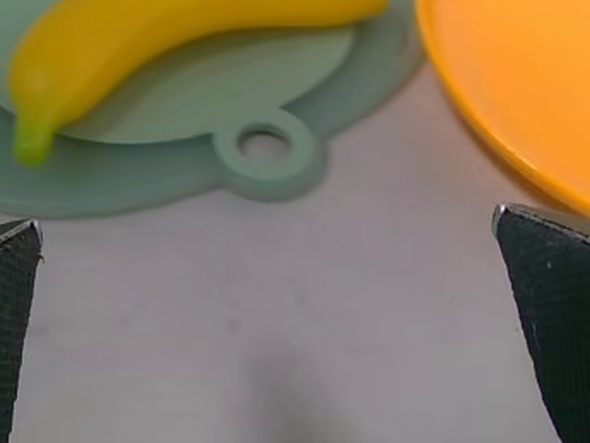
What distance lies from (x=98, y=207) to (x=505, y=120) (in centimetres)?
14.7

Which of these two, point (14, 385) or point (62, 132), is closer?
point (14, 385)

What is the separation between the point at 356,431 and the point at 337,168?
3.45 inches

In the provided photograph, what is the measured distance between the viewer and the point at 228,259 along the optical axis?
202mm

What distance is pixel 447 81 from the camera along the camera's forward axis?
24.7 cm

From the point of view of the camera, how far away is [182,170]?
215 mm

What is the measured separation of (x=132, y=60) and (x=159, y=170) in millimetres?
41

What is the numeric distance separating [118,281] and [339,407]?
7.0 cm

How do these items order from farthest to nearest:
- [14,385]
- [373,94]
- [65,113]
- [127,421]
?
1. [373,94]
2. [65,113]
3. [127,421]
4. [14,385]

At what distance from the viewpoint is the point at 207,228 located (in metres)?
0.207

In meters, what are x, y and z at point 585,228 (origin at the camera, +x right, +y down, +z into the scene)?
(0.036, 0.001, 0.089)

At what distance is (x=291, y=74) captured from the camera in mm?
248

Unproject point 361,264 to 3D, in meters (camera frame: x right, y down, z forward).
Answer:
(0.019, 0.013, 0.210)

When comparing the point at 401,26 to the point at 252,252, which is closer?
the point at 252,252

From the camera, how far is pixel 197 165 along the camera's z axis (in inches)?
8.56

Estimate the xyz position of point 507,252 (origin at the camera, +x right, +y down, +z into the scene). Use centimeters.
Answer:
(3.1, 0.4, 10.5)

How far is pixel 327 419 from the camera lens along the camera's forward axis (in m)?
0.179

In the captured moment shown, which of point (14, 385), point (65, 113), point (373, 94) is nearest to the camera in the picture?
point (14, 385)

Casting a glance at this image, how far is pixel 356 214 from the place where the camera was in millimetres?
220

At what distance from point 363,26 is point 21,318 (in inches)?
8.39

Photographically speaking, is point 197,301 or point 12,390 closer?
point 12,390

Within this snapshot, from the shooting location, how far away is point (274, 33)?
25.9 centimetres

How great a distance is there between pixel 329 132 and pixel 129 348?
0.103 metres
